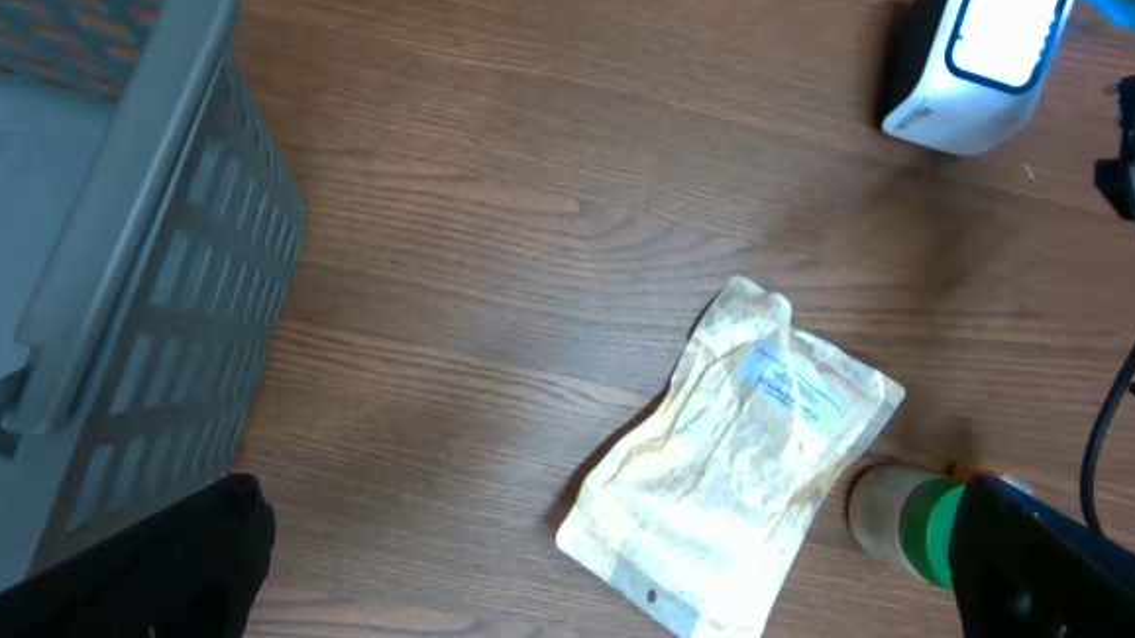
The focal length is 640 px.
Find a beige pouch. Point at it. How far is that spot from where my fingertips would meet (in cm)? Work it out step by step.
Where the fingertips would meet: at (575, 512), depth ≈ 9.5 cm
Beige pouch: at (703, 491), depth ≈ 41.4 cm
Ahead = object depth - fingertip depth = 41.4 - 9.5 = 31.9 cm
Right of the fingertips ≈ 8.0 cm
Down from the fingertips ≈ 9.9 cm
Total distance = sqrt(ahead^2 + right^2 + down^2) = sqrt(31.9^2 + 8.0^2 + 9.9^2) = 34.3 cm
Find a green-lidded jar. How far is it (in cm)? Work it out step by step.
Pixel: (904, 499)
Edges: (897, 564), (909, 469)
Size in pixels = sqrt((909 - 897)^2 + (564 - 469)^2) = 96 px
Physical size ≈ 6.1 cm
Distance = focal length * physical size / size in pixels = 640 * 6.1 / 96 = 40.7 cm
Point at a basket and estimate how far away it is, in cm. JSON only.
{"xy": [128, 212], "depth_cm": 15.6}
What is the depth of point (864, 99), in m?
0.50
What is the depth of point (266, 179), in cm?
30.2
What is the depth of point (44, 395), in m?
0.15
